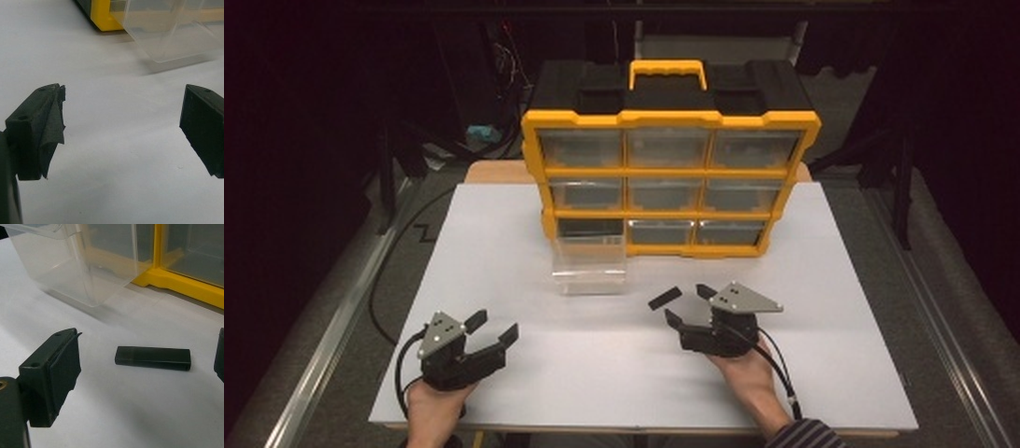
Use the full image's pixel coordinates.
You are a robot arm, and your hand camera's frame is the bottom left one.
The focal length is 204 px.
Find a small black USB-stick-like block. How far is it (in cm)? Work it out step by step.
Location: (153, 358)
Opposite edges: (116, 353), (190, 360)
Span in pixels = sqrt((190 - 116)^2 + (360 - 353)^2) = 74 px
True span ≈ 6.0 cm
Depth = focal length * true span / span in pixels = 204 * 6.0 / 74 = 16.5 cm
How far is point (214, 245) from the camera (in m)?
0.187
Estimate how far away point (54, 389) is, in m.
0.073
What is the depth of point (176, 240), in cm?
20.9
